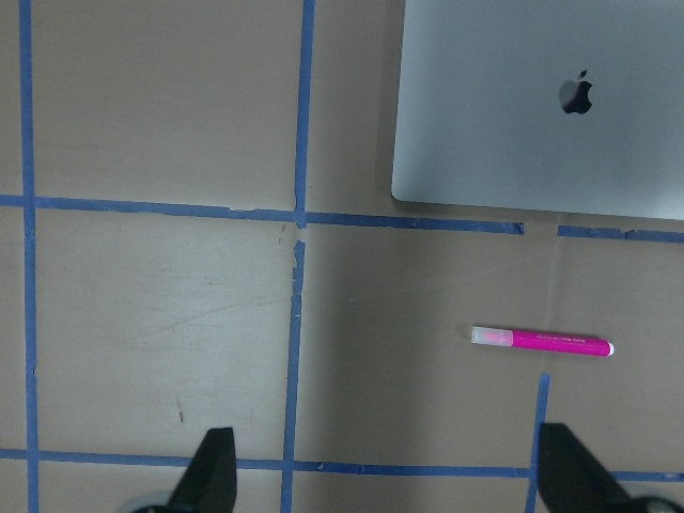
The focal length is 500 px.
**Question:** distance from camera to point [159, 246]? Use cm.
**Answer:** 45.0

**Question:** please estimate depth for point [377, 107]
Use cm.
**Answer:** 44.0

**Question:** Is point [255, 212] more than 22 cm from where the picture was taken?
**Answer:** yes

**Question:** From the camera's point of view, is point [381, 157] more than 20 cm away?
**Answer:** yes

